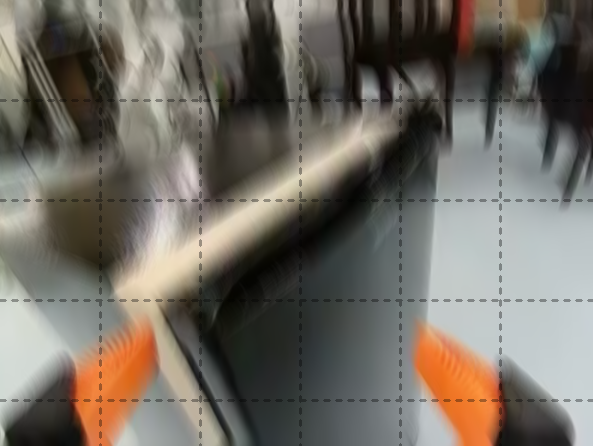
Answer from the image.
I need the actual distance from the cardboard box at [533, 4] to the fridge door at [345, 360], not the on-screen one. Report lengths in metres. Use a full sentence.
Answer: The cardboard box at [533, 4] and the fridge door at [345, 360] are 2.82 m apart.
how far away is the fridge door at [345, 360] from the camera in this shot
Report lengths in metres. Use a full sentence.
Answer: Measured from the camera, the fridge door at [345, 360] is 0.31 m away.
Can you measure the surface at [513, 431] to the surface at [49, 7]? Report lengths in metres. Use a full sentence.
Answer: As the crow flies, the surface at [513, 431] to the surface at [49, 7] is 5.69 m.
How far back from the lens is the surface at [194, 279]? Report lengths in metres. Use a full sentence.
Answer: The surface at [194, 279] appears at a camera distance of 0.19 m.
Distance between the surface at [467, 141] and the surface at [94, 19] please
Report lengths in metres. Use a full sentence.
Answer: The distance of the surface at [467, 141] from the surface at [94, 19] is about 4.59 m.
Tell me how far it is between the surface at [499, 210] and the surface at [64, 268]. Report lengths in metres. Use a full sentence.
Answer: From the surface at [499, 210] to the surface at [64, 268] it is 2.02 m.
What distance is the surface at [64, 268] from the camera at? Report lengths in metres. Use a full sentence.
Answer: The distance between the lens and the surface at [64, 268] is 0.24 m.
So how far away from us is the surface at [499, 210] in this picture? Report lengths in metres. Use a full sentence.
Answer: The image puts the surface at [499, 210] at a depth of 1.81 m.
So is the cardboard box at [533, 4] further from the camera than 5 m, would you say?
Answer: nope
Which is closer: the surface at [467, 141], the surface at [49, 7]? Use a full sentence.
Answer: Comparing the surface at [467, 141] and the surface at [49, 7], the smaller distance from the camera belongs to the surface at [467, 141].
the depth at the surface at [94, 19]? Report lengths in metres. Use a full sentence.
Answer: In camera coordinates, the surface at [94, 19] has a depth of 4.29 m.
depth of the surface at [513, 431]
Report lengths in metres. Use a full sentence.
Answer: The distance between the camera and the surface at [513, 431] comes out to 0.10 m.
